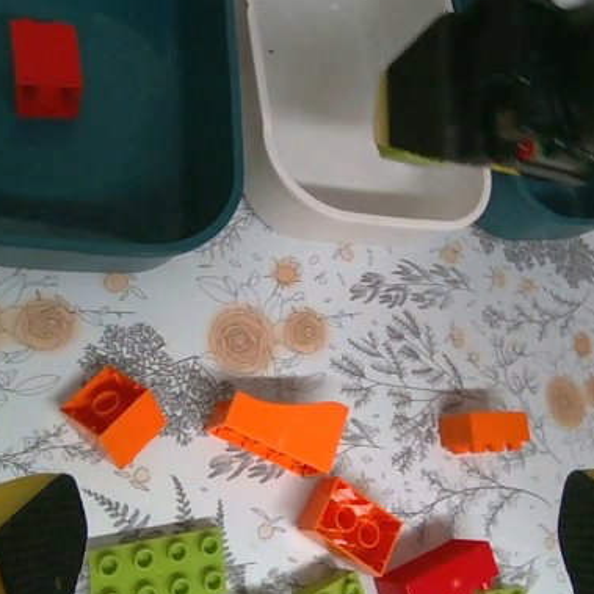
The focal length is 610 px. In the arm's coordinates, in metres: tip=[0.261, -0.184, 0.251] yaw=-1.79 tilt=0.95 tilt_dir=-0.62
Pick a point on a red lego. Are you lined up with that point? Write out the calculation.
Red lego: pixel (417, 590)
Going straight down, the gripper lands at: (80, 523)
Gap right in the picture ≈ 0.170 m
Gap up in the picture ≈ -0.035 m
Picture right, in the arm's axes = (cos(yaw), sin(yaw)) = (cos(-1.79), sin(-1.79)) = (-0.217, -0.976)
Picture up, in the arm's axes = (-sin(yaw), cos(yaw)) = (0.976, -0.217)
Move = gap right * picture right + gap up * picture up = 0.170 * (-0.217, -0.976) + (-0.035) * (0.976, -0.217) = (-0.071, -0.158) m
Target = tip + move = (0.261, -0.184) + (-0.071, -0.158) = (0.190, -0.342) m
Distance to move = sqrt((-0.071)^2 + (-0.158)^2) = 0.173 m
Lined up (within 0.02 m)? 0.173 >= 0.02, so no
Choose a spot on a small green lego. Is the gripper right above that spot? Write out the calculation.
Small green lego: pixel (141, 577)
Going straight down, the gripper lands at: (80, 523)
Gap right in the picture ≈ 0.029 m
Gap up in the picture ≈ -0.024 m
Picture right, in the arm's axes = (cos(yaw), sin(yaw)) = (cos(-1.79), sin(-1.79)) = (-0.217, -0.976)
Picture up, in the arm's axes = (-sin(yaw), cos(yaw)) = (0.976, -0.217)
Move = gap right * picture right + gap up * picture up = 0.029 * (-0.217, -0.976) + (-0.024) * (0.976, -0.217) = (-0.030, -0.023) m
Target = tip + move = (0.261, -0.184) + (-0.030, -0.023) = (0.231, -0.207) m
Distance to move = sqrt((-0.030)^2 + (-0.023)^2) = 0.038 m
Lined up (within 0.02 m)? 0.038 >= 0.02, so no
